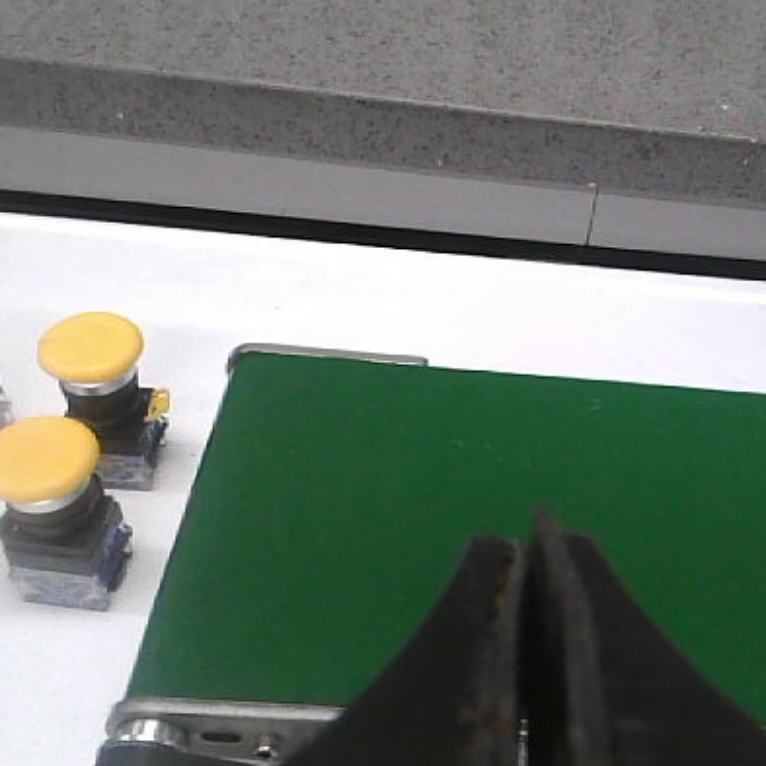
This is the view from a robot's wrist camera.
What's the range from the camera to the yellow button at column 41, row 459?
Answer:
0.333 m
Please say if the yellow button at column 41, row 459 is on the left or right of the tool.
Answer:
left
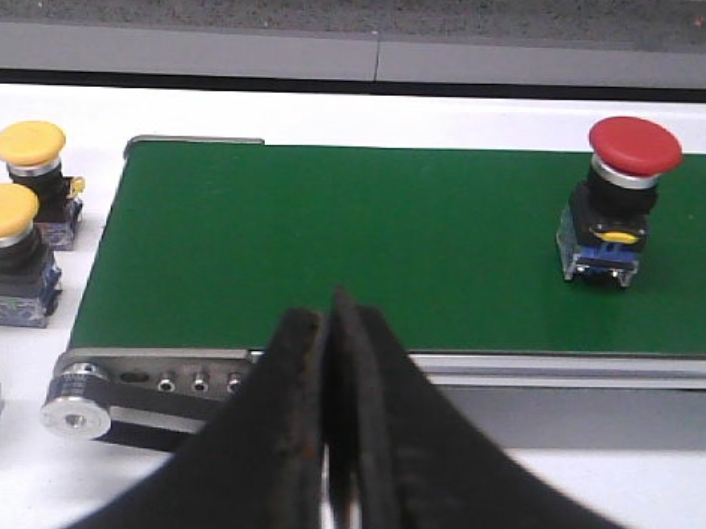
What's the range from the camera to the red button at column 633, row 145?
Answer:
0.332 m
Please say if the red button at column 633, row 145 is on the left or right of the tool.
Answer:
right
